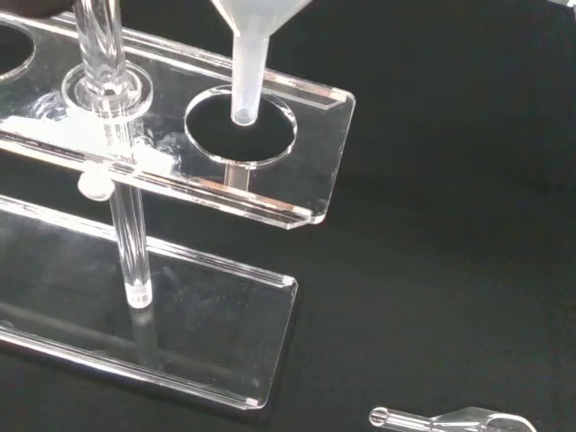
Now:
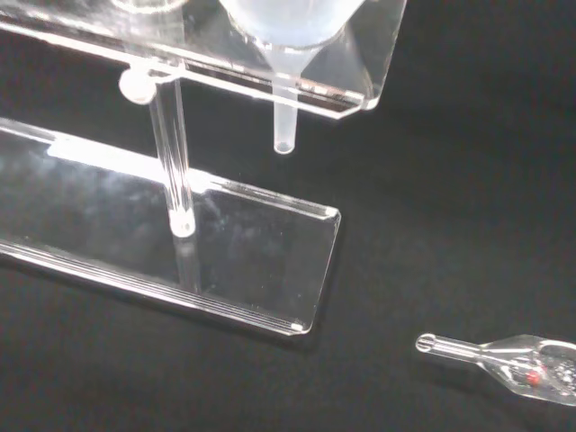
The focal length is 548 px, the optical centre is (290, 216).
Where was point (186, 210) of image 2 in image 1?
[144, 283]
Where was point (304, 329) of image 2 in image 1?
[259, 404]
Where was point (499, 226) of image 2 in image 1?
[449, 294]
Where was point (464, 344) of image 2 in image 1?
[416, 417]
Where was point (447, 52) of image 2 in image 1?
[401, 120]
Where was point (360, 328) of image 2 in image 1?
[314, 400]
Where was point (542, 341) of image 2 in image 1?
[490, 414]
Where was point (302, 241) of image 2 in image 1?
[259, 310]
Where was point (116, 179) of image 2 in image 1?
[73, 247]
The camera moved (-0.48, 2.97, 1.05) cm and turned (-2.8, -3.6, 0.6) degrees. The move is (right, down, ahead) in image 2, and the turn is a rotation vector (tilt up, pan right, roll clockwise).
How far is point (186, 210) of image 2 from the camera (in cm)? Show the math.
In image 1: (144, 283)
Lens distortion: small
Without the rotation = (144, 283) rotated by (2.8, 3.6, -0.6) degrees = (181, 256)
Disparity in y = 256 - 210 = 46 px
Pixels from centre = 256 - 216 = 40 px
Depth = (focal length * move down - pixels from centre * move ahead) / disparity = (548 * 2.97 - 40 * 1.05) / 46 = (1627.56 - 42) / 46 = 1585.56 / 46 = 34.5 cm
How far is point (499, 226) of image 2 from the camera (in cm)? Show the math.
In image 1: (449, 294)
Lens distortion: small
Without the rotation = (449, 294) rotated by (2.8, 3.6, -0.6) degrees = (487, 266)
Disparity in y = 266 - 226 = 40 px
Pixels from centre = 266 - 216 = 50 px
Depth = (focal length * move down - pixels from centre * move ahead) / disparity = (548 * 2.97 - 50 * 1.05) / 40 = (1627.56 - 52.5) / 40 = 1575.06 / 40 = 39.4 cm
